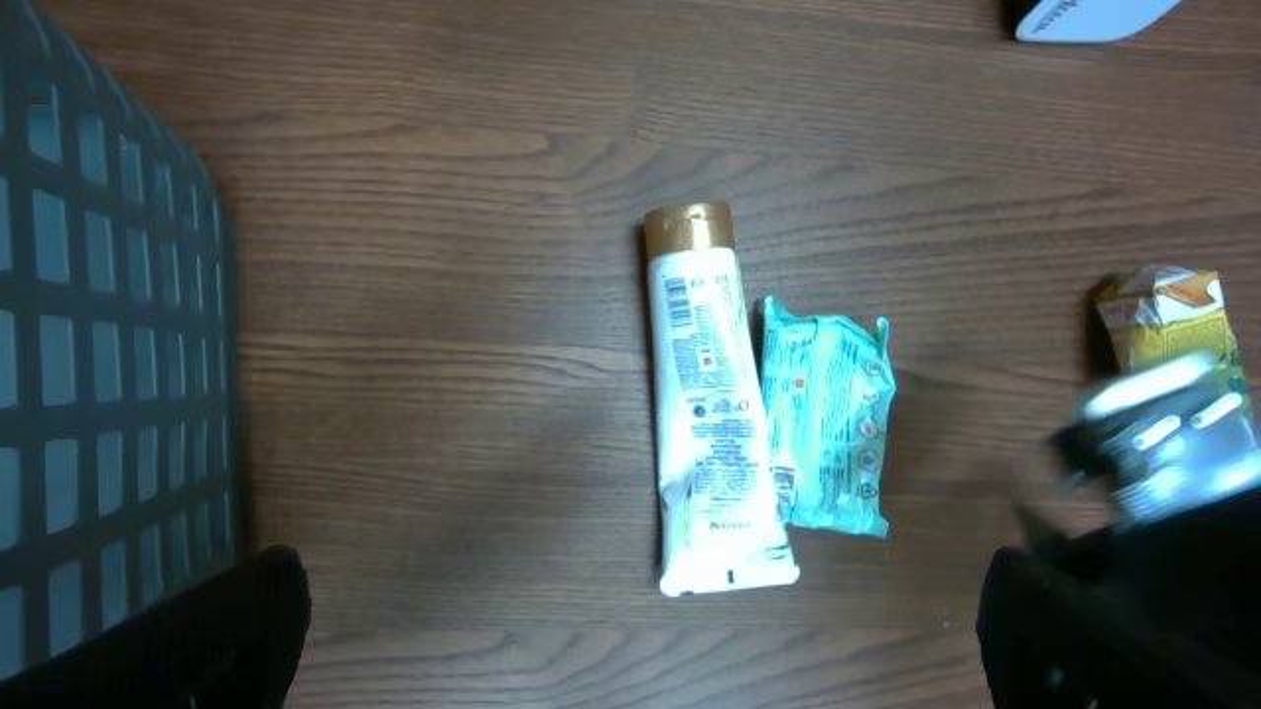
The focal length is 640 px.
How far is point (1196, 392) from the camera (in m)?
0.235
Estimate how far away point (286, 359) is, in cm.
34.7
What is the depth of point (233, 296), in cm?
32.9
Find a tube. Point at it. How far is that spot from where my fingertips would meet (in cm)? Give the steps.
Where the fingertips would meet: pixel (625, 582), depth ≈ 9.5 cm
Tube: pixel (710, 422), depth ≈ 33.9 cm
Ahead = object depth - fingertip depth = 33.9 - 9.5 = 24.4 cm
Right of the fingertips ≈ 4.2 cm
Down from the fingertips ≈ 0.1 cm
Distance = sqrt(ahead^2 + right^2 + down^2) = sqrt(24.4^2 + 4.2^2 + 0.1^2) = 24.8 cm
